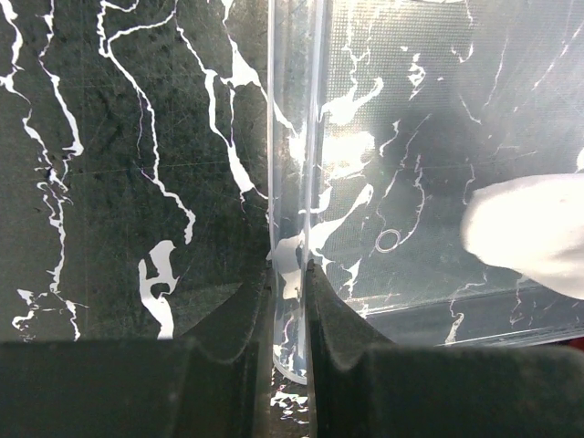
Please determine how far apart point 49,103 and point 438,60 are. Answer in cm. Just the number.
11.5

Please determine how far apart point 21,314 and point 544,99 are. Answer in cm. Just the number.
20.1

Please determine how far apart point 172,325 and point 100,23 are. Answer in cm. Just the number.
10.5

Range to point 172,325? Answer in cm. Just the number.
15.3

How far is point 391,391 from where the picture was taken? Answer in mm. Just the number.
33

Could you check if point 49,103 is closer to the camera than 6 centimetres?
No.

